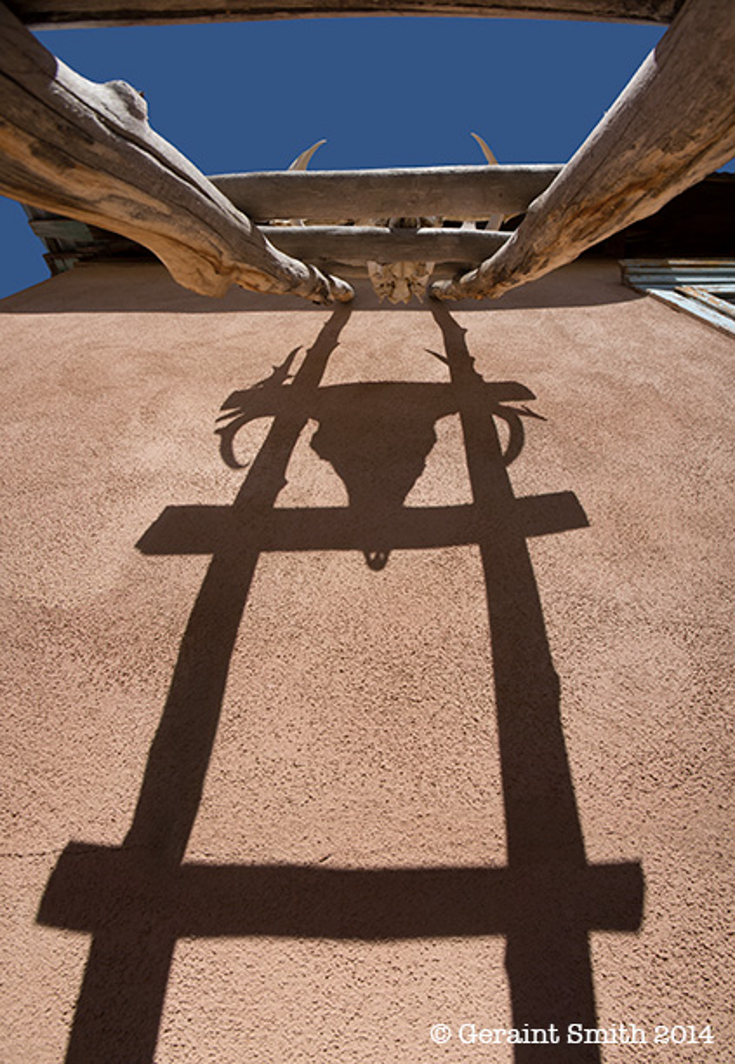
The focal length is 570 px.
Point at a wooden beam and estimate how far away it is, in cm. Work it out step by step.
Position in the image: (390, 193)
Edge pixels: (212, 183), (549, 183)
Apparent size = 549 - 212 = 337 px
Physical size ≈ 80.0 cm
Depth = focal length · physical size / apparent size = 570 · 80.0 / 337 = 135.3 cm
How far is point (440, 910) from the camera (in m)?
0.927
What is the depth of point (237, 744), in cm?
109.7
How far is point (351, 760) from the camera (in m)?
1.071
